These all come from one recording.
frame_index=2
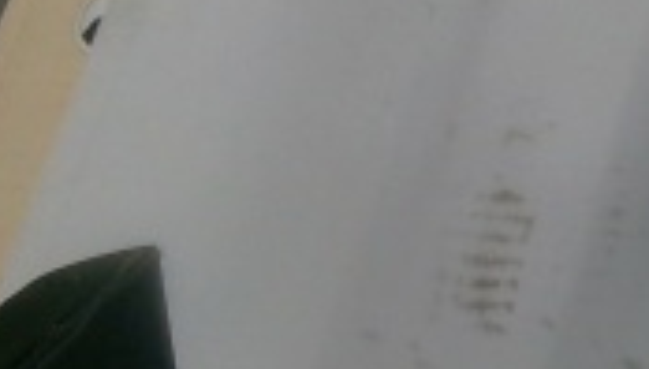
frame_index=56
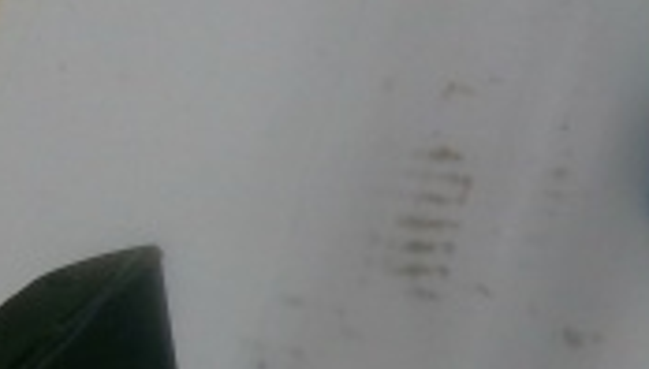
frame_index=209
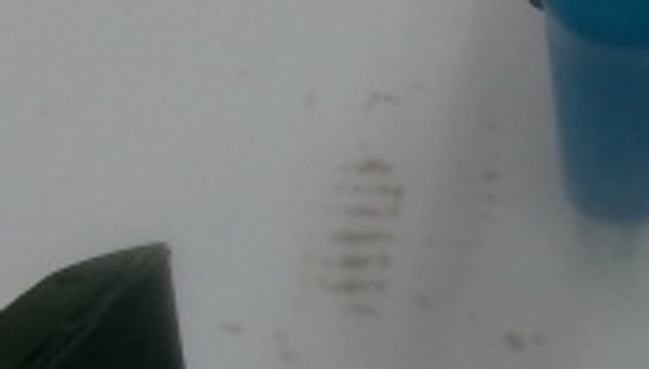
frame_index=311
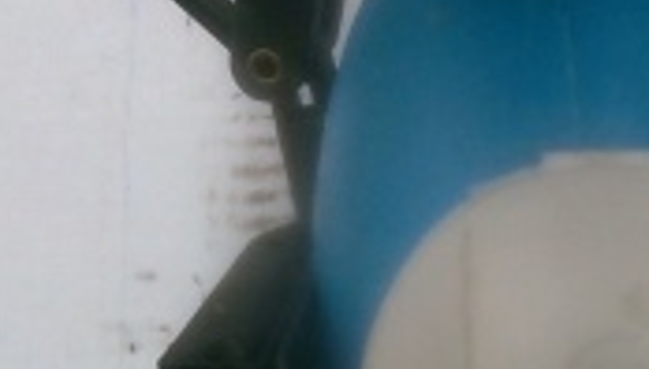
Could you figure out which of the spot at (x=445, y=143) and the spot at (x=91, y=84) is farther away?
spot at (x=91, y=84)
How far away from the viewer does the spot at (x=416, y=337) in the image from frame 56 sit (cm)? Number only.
34.8
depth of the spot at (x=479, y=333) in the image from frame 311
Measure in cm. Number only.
5.2
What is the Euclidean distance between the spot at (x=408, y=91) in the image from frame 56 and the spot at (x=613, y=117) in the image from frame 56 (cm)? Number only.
9.8
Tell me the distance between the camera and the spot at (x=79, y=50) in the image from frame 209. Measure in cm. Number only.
44.6
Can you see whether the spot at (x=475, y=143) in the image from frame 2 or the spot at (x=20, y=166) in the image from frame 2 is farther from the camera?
spot at (x=20, y=166) in the image from frame 2
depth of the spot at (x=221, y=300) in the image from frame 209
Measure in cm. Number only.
37.5
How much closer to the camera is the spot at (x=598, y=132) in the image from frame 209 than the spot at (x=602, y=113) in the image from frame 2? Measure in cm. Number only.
16.3
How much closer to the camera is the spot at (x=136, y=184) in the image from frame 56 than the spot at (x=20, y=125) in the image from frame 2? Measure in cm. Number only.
11.0
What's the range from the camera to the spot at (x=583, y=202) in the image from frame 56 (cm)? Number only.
34.6
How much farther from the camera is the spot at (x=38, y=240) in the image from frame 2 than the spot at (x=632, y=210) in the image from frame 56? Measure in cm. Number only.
14.1
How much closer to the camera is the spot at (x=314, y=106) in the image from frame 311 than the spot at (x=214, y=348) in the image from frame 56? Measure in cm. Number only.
25.9
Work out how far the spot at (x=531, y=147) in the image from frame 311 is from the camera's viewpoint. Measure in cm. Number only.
5.9
